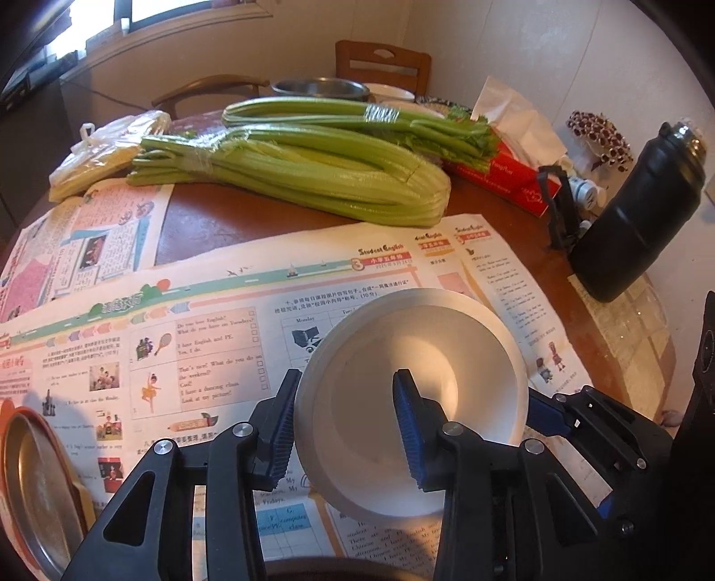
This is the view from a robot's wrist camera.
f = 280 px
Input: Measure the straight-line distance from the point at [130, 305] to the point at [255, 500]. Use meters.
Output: 0.176 m
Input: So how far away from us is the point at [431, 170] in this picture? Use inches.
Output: 8.7 in
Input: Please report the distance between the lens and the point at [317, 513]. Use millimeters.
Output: 124 mm
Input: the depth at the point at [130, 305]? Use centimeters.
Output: 17.2 cm
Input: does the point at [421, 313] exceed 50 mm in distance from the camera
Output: yes
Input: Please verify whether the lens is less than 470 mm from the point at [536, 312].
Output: yes
